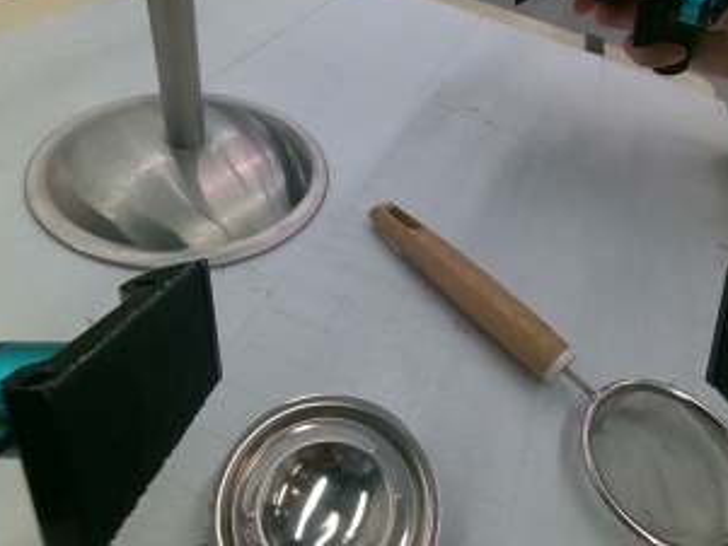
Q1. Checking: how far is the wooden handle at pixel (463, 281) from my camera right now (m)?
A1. 0.241

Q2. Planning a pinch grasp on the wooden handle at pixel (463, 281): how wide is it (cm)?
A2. 2.0

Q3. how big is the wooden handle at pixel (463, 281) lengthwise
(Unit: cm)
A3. 11.9

